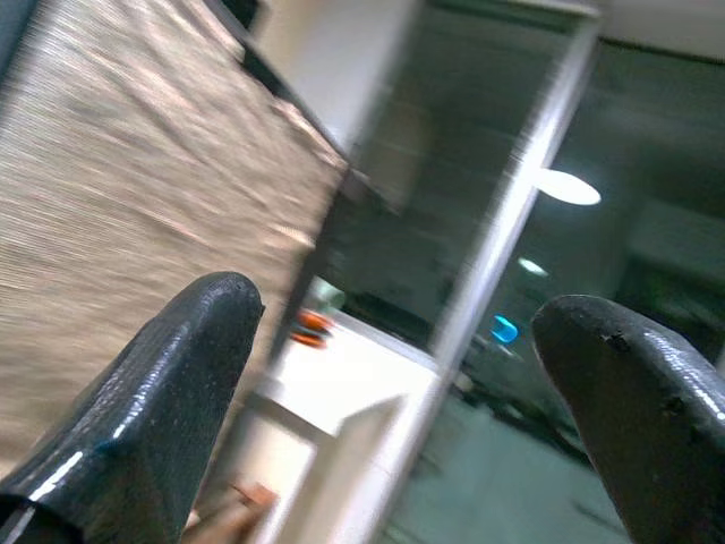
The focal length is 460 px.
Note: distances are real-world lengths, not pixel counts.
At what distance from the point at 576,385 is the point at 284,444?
688 millimetres

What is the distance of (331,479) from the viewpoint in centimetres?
85.0

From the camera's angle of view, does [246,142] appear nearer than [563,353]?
No

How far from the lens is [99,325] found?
308mm

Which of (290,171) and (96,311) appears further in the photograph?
(290,171)

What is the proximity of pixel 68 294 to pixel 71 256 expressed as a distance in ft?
0.079

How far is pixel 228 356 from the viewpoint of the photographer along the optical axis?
88mm

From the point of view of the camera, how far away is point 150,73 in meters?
0.282

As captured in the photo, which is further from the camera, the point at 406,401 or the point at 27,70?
the point at 406,401

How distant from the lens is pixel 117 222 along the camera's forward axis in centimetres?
29.5

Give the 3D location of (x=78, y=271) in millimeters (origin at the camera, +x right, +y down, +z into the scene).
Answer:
(-173, 3, 284)

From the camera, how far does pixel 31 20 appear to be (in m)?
0.238

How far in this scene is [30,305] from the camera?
26.5cm

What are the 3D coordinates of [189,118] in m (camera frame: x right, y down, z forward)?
(-0.117, -0.103, 0.317)

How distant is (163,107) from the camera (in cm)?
29.6

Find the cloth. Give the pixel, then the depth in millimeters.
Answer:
(136, 170), 294 millimeters

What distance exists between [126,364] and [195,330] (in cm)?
1.1
